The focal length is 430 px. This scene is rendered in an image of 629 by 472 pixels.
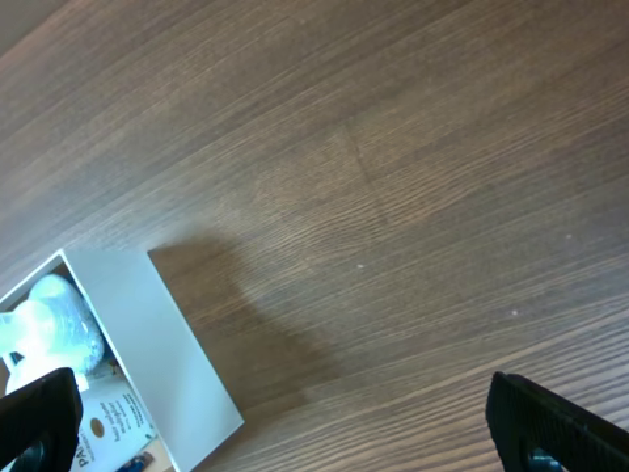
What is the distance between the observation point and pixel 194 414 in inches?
12.52

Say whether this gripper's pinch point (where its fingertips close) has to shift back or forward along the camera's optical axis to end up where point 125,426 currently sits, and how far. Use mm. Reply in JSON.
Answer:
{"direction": "forward", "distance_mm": 180}

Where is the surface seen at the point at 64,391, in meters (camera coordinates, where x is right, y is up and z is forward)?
(-0.052, -0.032, 0.086)

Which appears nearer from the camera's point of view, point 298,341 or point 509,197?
point 509,197

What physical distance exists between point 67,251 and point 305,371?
0.211m

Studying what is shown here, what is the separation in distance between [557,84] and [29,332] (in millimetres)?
415

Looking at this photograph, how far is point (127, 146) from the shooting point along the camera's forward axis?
41.8 centimetres

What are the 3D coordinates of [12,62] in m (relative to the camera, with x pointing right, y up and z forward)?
(-0.344, 0.198, 0.463)

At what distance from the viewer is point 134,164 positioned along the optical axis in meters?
0.414

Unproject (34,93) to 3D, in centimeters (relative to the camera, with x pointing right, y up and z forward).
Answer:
(-31.0, 15.7, 45.2)

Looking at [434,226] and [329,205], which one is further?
[329,205]

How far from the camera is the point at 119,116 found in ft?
1.385

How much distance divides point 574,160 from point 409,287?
153 millimetres

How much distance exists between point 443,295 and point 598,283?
0.106m

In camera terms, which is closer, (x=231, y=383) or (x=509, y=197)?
(x=509, y=197)

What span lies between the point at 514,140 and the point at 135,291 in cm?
32.6

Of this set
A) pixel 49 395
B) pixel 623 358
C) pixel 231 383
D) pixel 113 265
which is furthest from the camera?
pixel 231 383

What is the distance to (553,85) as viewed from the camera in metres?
0.326

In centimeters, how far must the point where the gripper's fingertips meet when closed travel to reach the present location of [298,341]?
27.3

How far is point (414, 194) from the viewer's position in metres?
0.346

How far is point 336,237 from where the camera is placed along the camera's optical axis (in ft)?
1.180

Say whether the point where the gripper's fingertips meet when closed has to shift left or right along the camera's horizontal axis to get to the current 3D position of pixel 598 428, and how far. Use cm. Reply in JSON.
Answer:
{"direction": "right", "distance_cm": 4.9}

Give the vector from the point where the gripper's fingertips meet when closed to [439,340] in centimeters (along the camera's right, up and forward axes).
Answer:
(10.1, -4.6, 24.0)

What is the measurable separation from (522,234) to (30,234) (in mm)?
476

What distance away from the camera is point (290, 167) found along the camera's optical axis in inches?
14.72

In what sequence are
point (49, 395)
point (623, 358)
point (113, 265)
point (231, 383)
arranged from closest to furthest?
point (49, 395), point (623, 358), point (113, 265), point (231, 383)

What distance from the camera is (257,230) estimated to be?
0.377 metres
